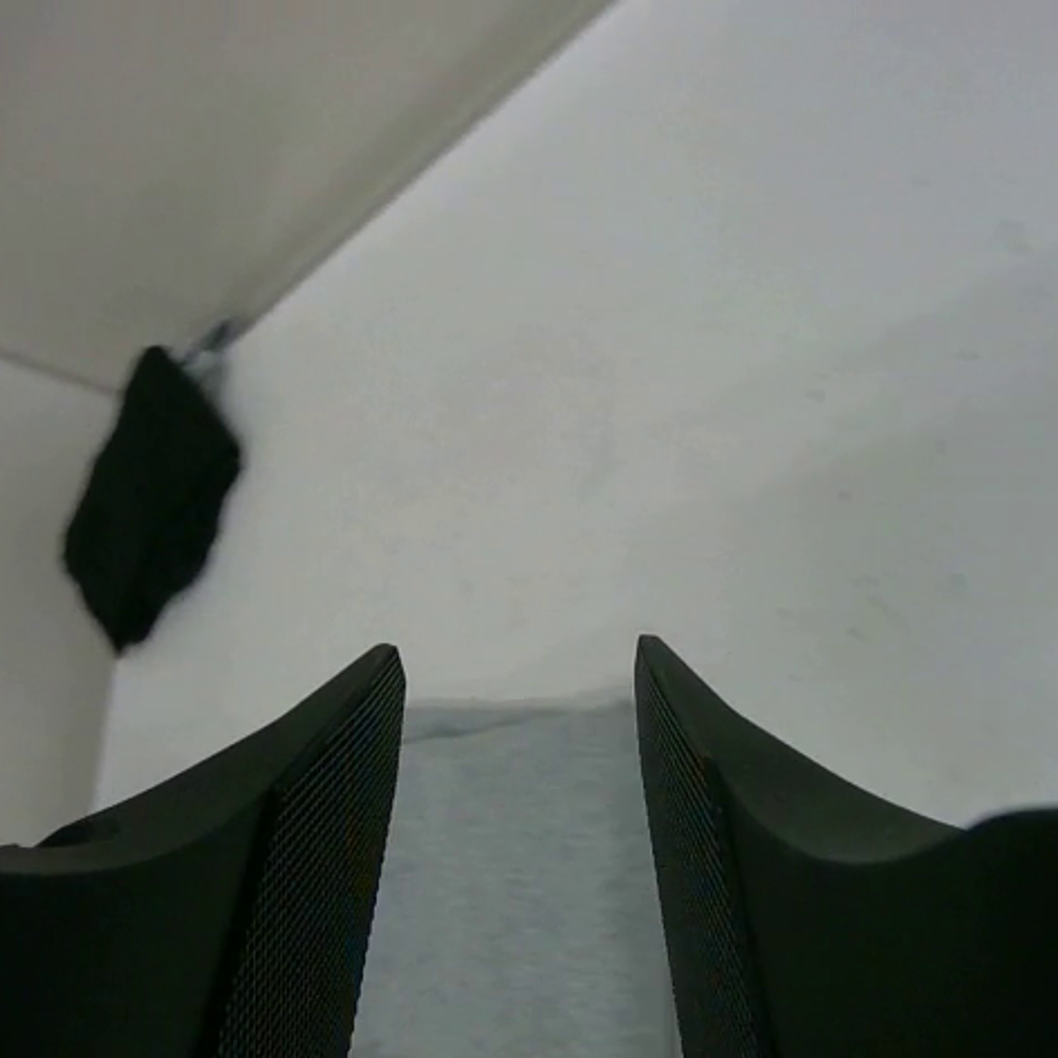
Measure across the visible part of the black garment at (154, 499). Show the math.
Physical span ≈ 21.4 cm
Edges: (103, 628), (199, 391)
Span in the image = sqrt((199 - 103)^2 + (628 - 391)^2) = 256 px
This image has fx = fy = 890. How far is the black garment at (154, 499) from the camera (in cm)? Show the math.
Distance = focal length * physical span / span in the image = 890 * 21.4 / 256 = 74.4 cm
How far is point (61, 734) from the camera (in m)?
0.796
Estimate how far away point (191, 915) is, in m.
0.064
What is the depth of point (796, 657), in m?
0.290
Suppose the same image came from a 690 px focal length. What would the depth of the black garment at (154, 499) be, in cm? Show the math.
Distance = focal length * physical span / span in the image = 690 * 21.4 / 256 = 57.7 cm
